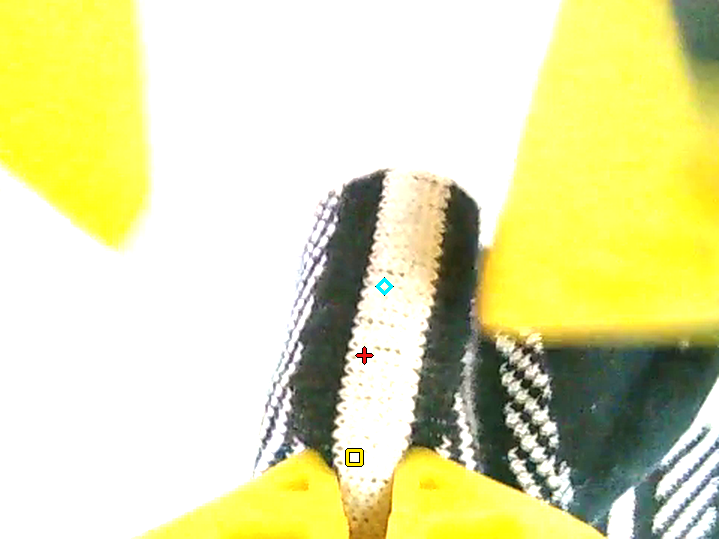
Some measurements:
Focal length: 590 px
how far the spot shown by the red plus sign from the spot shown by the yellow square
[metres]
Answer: 0.015
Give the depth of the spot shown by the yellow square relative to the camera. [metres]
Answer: 0.084
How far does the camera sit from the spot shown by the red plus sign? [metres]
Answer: 0.091
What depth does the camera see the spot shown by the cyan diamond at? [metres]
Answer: 0.095
